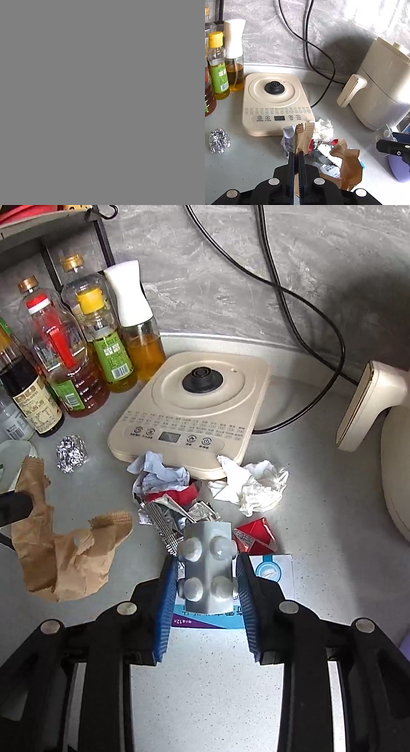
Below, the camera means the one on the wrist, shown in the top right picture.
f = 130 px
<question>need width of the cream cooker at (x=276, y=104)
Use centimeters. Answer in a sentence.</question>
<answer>The physical width of the cream cooker at (x=276, y=104) comes out to 16.8 centimeters.</answer>
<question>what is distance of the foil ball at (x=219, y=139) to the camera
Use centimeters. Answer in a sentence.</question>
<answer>The foil ball at (x=219, y=139) lies at roughly 22.7 centimeters from the camera.</answer>
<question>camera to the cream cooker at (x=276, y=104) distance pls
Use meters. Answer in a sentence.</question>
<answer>From the lens, the cream cooker at (x=276, y=104) is about 0.326 meters away.</answer>
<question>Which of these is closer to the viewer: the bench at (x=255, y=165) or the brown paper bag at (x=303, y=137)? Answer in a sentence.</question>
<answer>Of the two, the bench at (x=255, y=165) and the brown paper bag at (x=303, y=137), the one nearest the camera is the brown paper bag.</answer>
